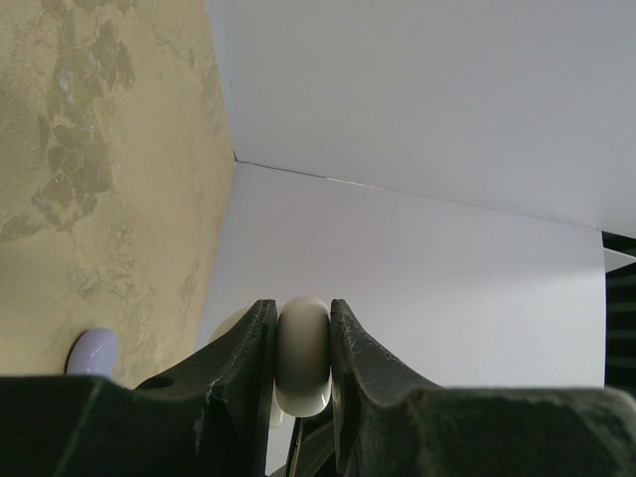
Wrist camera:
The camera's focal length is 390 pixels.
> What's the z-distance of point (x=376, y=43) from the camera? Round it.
51 cm
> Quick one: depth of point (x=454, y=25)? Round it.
47 cm
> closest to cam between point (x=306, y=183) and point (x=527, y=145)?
point (x=527, y=145)
